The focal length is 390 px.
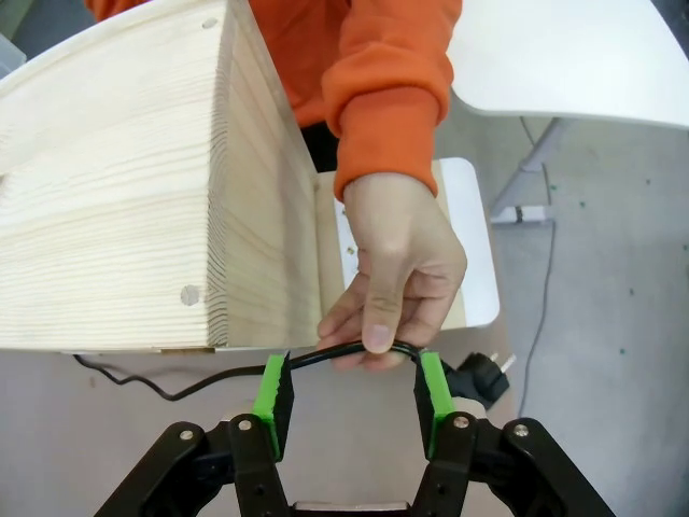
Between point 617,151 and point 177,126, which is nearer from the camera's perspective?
point 177,126

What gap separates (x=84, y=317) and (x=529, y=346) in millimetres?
1409

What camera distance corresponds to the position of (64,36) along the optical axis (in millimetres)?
1877

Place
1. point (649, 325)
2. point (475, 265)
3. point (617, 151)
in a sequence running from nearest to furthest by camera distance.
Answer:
point (475, 265) → point (649, 325) → point (617, 151)

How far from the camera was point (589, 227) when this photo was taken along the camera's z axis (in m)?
1.347

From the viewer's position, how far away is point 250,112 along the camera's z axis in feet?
0.674

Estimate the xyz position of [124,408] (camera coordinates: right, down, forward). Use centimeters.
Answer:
(-32.1, 20.4, 47.9)

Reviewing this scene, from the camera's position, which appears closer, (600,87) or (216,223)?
(216,223)

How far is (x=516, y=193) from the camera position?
1.120m

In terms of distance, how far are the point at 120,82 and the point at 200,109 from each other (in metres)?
0.063

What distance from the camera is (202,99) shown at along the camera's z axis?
0.158 m

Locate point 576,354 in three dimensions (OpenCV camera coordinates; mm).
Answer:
(865, 324, 1256)

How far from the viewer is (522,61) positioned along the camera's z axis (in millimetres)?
543

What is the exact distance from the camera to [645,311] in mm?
1251

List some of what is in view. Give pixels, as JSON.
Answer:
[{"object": "cord", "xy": [323, 357]}]

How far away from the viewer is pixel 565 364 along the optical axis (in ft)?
4.115

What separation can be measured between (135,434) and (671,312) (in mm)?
1856

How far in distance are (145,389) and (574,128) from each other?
1.785 metres
